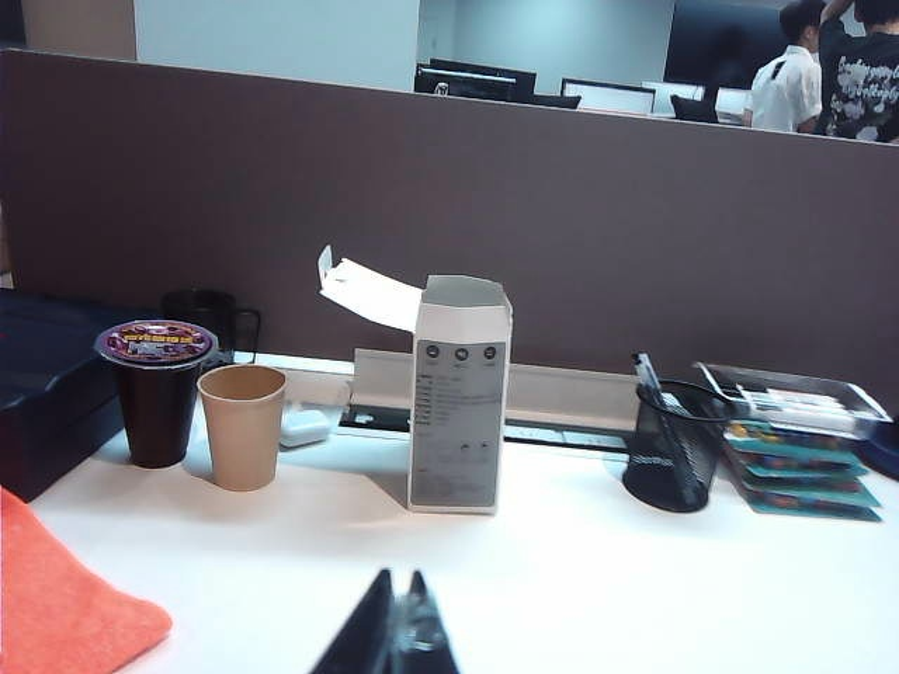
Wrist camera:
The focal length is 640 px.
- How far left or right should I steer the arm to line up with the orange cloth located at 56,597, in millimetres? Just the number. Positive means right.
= -255
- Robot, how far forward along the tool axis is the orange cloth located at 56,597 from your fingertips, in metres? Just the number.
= 0.214
